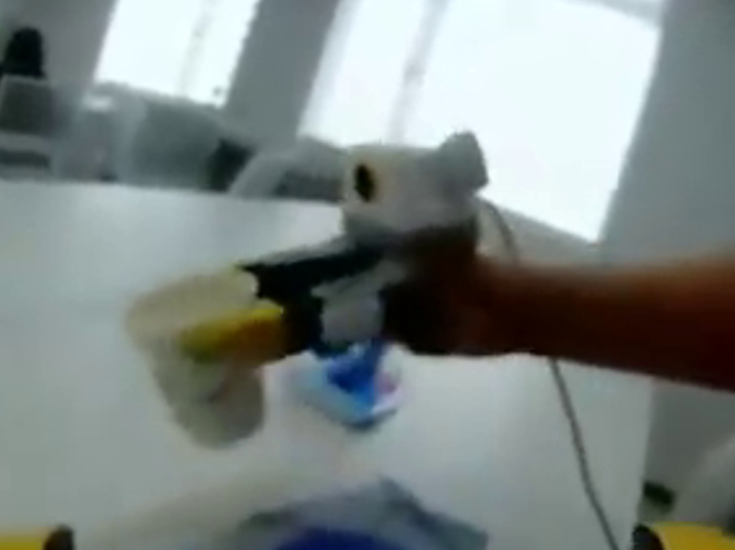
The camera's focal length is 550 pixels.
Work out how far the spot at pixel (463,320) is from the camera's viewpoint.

34 centimetres

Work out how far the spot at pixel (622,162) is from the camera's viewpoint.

231 centimetres

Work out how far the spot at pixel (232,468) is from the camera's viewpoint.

38 centimetres

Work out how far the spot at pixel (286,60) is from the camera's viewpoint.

316 centimetres

